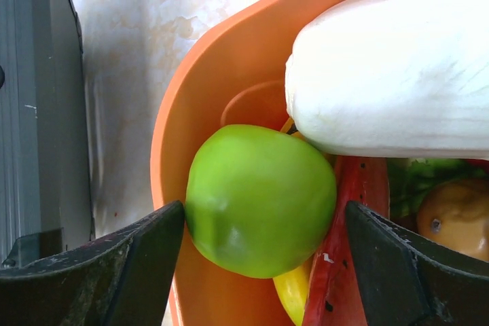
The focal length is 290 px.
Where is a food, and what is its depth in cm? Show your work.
Position in the image: (261, 189)
Opposite edges: (188, 179), (329, 226)
Span in the image = sqrt((329 - 188)^2 + (226 - 179)^2) = 149 px
True span ≈ 7.0 cm
Distance from the camera = focal length * true span / span in the image = 290 * 7.0 / 149 = 13.6 cm
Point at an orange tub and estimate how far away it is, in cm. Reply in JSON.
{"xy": [227, 81], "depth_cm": 16.6}
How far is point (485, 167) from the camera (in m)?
0.171
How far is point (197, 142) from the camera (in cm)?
17.2
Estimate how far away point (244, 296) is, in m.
0.190
